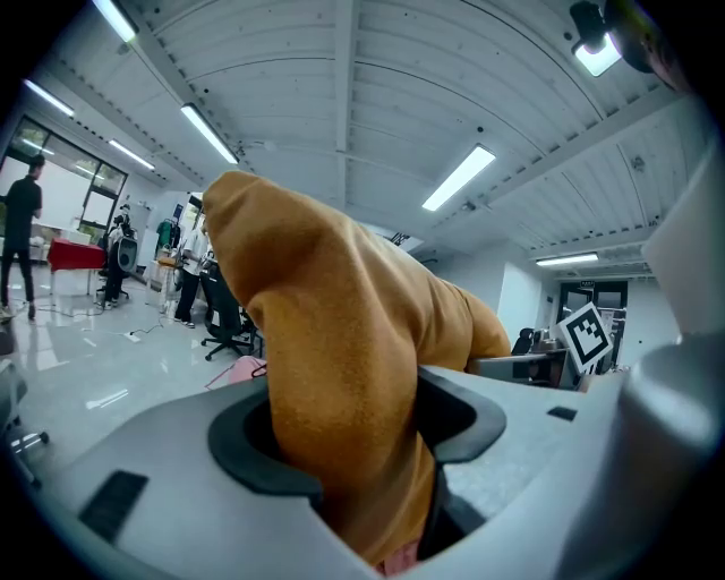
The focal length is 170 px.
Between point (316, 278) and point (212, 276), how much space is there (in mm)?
1835

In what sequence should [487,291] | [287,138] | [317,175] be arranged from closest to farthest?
[287,138] < [317,175] < [487,291]

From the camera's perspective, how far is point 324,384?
70 mm

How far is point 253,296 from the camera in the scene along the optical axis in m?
0.078

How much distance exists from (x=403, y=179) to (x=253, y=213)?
276.2 cm

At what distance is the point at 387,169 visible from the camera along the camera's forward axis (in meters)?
2.108

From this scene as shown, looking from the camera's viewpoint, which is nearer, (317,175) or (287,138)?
(287,138)

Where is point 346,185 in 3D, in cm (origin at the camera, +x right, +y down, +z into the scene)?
(-23.2, -167.0, 253.1)

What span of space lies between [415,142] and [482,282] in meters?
3.088

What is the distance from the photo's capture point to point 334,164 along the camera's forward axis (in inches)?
87.83

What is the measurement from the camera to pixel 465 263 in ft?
12.895

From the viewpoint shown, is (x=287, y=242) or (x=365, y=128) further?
(x=365, y=128)

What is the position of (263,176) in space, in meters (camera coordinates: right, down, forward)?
(-1.908, -2.203, 2.751)

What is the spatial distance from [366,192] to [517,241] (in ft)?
10.475

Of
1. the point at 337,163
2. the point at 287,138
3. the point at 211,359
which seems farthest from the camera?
the point at 337,163

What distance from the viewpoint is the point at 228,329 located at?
1510 millimetres

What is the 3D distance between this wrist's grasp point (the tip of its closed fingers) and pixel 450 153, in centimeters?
233.0

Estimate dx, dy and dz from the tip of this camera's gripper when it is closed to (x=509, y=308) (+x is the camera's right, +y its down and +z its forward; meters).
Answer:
(2.945, 0.363, 2.646)

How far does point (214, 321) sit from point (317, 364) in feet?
6.851

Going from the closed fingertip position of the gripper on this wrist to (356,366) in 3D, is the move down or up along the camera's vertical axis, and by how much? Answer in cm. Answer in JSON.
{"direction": "up", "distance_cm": 1.8}

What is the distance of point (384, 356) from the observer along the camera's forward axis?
74 mm

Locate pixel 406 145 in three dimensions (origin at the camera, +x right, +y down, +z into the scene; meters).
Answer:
(0.527, -1.643, 1.602)

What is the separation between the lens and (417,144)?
1.537 metres

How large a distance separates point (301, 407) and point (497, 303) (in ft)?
12.492

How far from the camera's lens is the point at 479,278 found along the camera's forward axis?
3.369 metres

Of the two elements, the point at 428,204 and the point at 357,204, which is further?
the point at 357,204

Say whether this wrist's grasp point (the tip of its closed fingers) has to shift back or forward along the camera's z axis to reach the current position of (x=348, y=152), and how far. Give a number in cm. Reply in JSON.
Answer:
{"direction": "forward", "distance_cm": 171.1}
